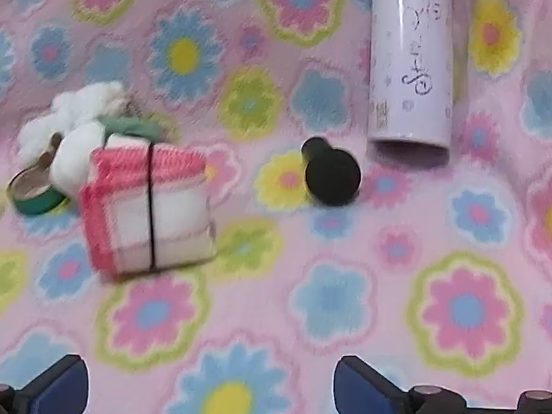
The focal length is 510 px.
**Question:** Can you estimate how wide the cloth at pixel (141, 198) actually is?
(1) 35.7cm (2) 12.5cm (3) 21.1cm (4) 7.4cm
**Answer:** (4)

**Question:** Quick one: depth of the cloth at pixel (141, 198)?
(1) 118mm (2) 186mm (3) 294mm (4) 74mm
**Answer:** (3)

